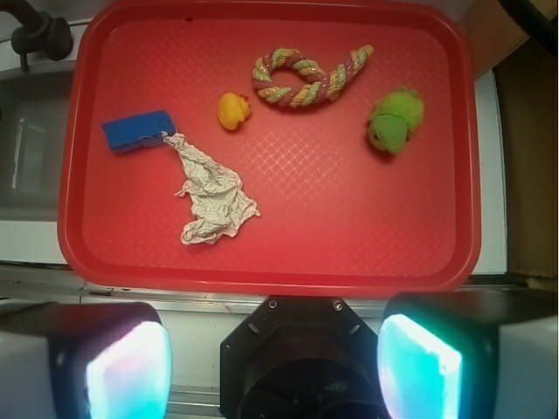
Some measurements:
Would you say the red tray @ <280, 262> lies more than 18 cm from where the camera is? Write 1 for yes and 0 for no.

1

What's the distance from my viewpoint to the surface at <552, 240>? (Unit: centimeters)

23.2 cm

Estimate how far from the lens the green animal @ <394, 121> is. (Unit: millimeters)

260 mm

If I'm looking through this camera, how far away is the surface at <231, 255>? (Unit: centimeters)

28.2 cm

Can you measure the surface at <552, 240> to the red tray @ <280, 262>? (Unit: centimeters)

24.9 cm

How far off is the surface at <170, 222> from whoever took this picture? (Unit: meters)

0.285 m

